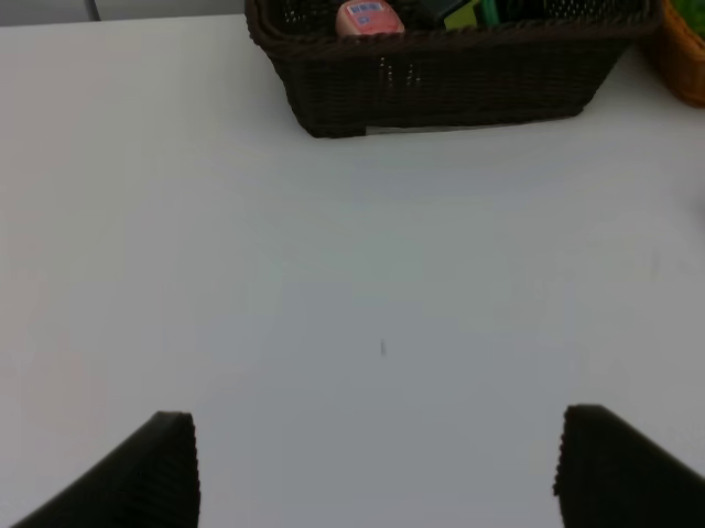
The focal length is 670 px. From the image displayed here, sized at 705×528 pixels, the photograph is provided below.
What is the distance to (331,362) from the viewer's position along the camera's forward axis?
0.43 meters

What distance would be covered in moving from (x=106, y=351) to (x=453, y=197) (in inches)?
10.60

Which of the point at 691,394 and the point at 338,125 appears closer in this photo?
the point at 691,394

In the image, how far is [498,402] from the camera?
0.41 m

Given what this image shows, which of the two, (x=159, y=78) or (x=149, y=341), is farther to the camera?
(x=159, y=78)

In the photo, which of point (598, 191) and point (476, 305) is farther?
point (598, 191)

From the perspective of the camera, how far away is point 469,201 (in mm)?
508

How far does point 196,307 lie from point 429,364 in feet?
0.52

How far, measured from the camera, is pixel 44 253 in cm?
47.7

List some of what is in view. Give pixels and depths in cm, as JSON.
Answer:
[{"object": "dark basket", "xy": [441, 83], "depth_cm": 50.7}, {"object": "tan basket", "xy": [685, 56], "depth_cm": 54.7}]

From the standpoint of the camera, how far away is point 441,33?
46.4 centimetres

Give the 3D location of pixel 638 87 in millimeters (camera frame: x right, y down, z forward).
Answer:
(249, -150, 586)

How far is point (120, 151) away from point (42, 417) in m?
0.23

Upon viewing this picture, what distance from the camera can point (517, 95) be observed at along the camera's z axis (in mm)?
529

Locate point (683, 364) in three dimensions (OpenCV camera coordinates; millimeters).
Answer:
(209, 65, 426)

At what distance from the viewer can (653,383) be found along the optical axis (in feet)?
1.37

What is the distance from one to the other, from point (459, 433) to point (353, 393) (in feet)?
0.22

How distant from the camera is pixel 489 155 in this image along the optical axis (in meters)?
0.54
